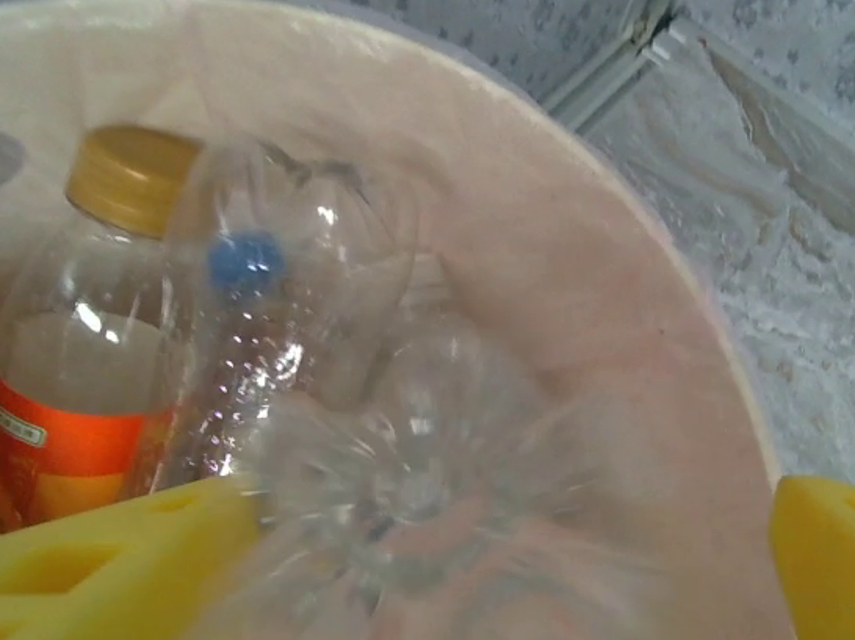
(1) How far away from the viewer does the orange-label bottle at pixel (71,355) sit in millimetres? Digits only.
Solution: 181
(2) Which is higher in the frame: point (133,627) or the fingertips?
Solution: the fingertips
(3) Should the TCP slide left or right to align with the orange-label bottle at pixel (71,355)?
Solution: left
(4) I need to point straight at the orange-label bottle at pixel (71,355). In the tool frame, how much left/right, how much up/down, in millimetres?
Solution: left: 132; down: 27
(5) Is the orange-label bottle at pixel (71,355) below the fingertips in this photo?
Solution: no
